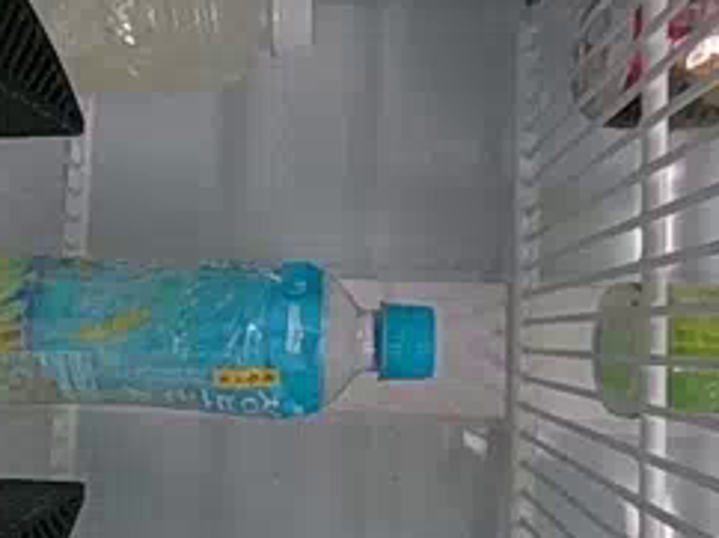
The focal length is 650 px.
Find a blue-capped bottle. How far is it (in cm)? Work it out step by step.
Position in the image: (153, 337)
Edge pixels: (171, 409), (173, 270)
Apparent size = √((173 - 171)² + (409 - 270)²) = 139 px
Physical size ≈ 5.4 cm
Depth = focal length × physical size / apparent size = 650 × 5.4 / 139 = 25.3 cm
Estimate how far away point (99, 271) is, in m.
0.255
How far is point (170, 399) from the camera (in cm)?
25.0
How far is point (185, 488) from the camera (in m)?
0.413
